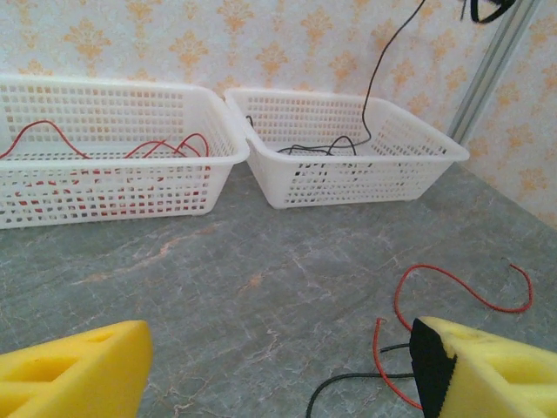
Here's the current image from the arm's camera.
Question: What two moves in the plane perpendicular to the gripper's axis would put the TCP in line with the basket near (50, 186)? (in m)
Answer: left by 0.231 m, down by 0.057 m

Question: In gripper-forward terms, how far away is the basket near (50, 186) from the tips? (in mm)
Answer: 247 mm

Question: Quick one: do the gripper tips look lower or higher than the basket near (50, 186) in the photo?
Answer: lower

